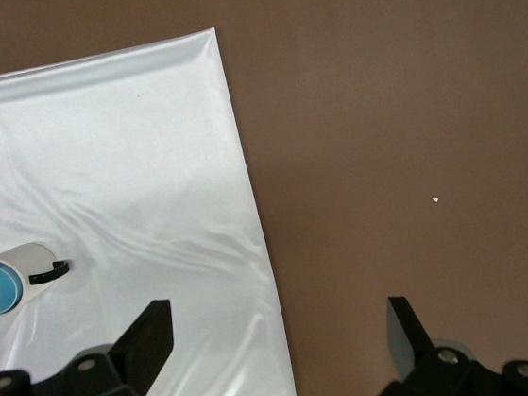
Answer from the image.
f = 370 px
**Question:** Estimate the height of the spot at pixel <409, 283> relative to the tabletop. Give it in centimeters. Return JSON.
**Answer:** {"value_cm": 0.0}

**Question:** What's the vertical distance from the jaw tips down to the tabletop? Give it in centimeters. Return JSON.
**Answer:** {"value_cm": 45.1}

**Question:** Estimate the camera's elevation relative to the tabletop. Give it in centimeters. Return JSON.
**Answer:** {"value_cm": 60.5}

